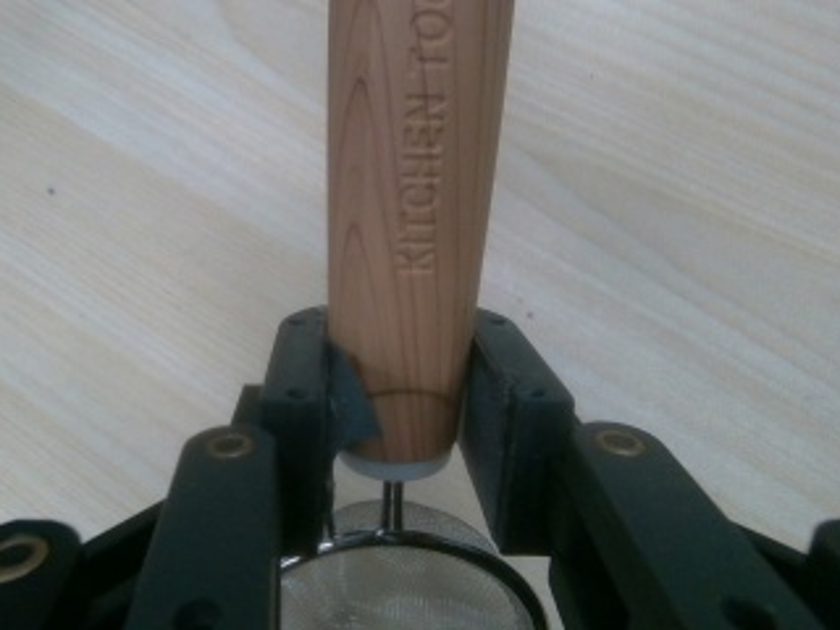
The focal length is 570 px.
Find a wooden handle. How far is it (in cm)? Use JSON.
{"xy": [416, 48], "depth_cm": 7.0}
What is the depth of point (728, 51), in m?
0.179
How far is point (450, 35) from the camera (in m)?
0.070
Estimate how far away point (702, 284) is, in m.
0.165
